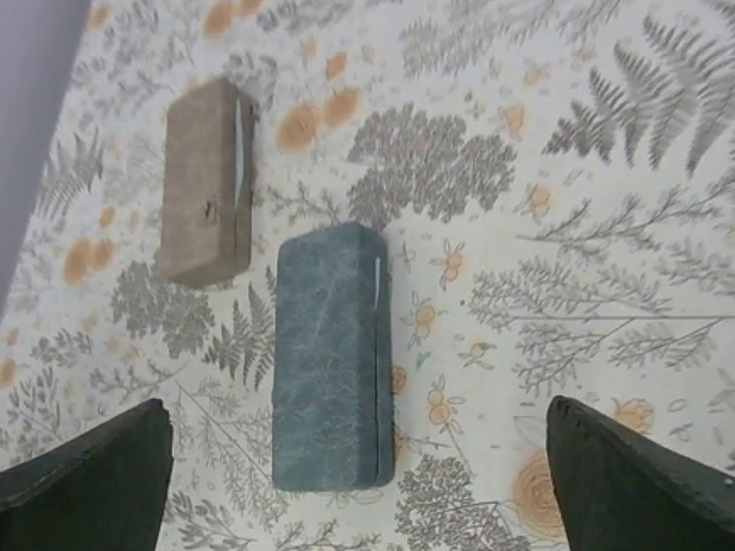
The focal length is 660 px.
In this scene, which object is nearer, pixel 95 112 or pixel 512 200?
pixel 512 200

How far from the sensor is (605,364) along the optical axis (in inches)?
13.01

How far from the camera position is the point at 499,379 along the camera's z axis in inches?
14.17

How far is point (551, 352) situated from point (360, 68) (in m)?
0.262

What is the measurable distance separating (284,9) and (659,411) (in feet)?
1.435

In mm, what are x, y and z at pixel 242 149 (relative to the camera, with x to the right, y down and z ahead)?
(-97, -96, 520)

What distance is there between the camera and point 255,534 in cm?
42.1

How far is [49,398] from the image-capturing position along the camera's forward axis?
605mm

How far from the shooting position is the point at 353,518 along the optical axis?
1.259 feet

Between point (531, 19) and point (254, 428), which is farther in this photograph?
point (254, 428)

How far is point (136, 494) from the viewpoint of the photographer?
0.397 ft

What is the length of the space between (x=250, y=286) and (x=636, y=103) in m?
0.283

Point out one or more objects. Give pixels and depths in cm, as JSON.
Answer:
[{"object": "case", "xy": [332, 357], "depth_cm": 38.5}]

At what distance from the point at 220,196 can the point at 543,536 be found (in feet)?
1.049

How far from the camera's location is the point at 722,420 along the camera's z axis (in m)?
0.293

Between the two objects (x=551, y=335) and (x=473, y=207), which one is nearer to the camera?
(x=551, y=335)

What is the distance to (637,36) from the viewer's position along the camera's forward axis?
1.235ft

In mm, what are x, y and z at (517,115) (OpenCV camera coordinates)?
(90, -95, 406)
